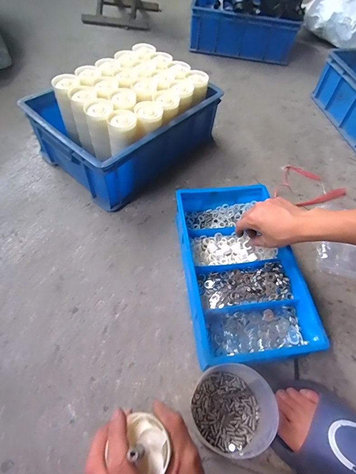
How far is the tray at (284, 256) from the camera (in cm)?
56.1
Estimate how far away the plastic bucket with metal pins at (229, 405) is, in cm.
43.3
